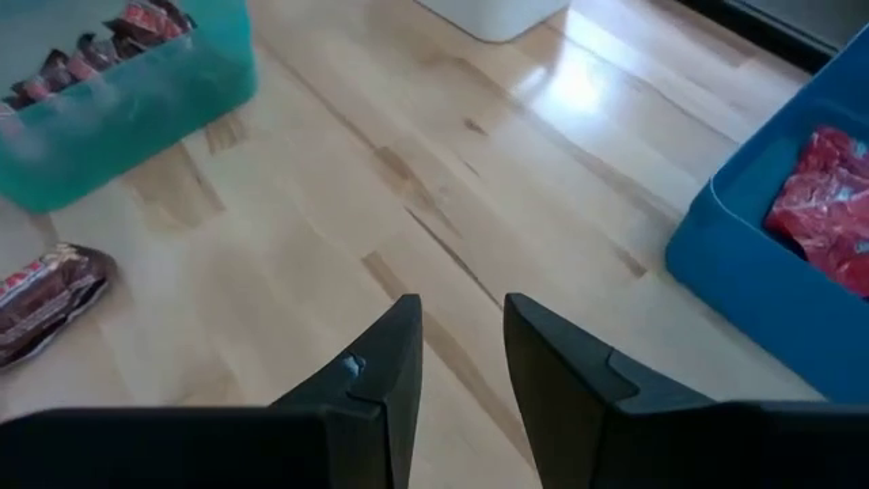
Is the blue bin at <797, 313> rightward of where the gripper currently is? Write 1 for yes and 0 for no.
1

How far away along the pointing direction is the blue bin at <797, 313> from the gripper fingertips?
It's 3.4 inches.

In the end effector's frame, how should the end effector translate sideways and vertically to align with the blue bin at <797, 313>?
It's 6.4 inches right and 1.9 inches down.

